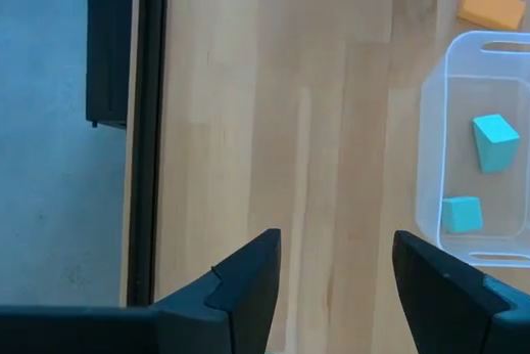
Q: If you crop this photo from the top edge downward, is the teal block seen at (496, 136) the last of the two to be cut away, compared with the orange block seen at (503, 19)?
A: yes
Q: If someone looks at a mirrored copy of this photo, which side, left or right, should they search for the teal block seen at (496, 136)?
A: left
